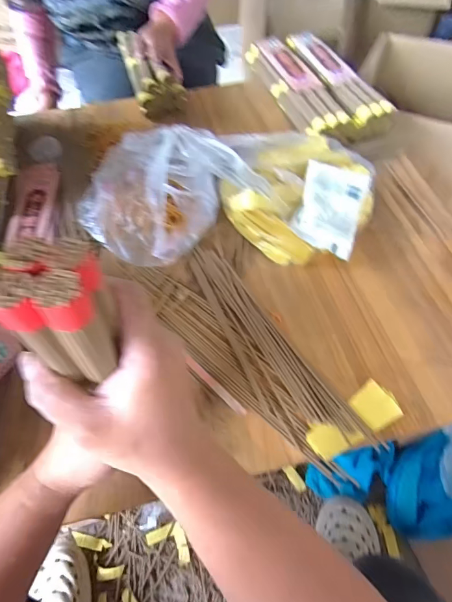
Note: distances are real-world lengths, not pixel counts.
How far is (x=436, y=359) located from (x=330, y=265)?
0.188 metres

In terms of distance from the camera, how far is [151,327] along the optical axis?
239mm

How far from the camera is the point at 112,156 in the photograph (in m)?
0.619

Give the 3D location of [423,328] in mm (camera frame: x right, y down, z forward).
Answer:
(260, 36, 501)

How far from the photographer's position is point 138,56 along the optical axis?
2.634ft

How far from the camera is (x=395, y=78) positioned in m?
1.091

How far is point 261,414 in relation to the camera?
44.7cm

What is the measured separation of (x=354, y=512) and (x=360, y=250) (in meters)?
0.495

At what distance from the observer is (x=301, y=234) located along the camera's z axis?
21.44 inches

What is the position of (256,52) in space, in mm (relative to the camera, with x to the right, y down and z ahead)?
(61, -494, 757)

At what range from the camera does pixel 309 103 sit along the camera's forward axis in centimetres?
69.3

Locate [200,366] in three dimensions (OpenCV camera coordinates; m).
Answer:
(-0.033, 0.084, 0.486)

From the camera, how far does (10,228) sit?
0.603 m

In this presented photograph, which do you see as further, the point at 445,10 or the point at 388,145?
the point at 445,10

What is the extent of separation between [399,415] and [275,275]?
243 mm

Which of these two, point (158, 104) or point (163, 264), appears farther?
point (158, 104)

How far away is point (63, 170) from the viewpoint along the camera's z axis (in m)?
0.671

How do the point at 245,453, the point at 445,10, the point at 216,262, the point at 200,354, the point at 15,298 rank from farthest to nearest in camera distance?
the point at 445,10, the point at 216,262, the point at 200,354, the point at 245,453, the point at 15,298

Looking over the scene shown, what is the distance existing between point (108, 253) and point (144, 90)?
14.38 inches

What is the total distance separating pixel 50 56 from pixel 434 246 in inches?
41.52

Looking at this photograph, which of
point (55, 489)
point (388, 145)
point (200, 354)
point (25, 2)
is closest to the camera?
point (55, 489)

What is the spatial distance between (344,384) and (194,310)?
215 millimetres
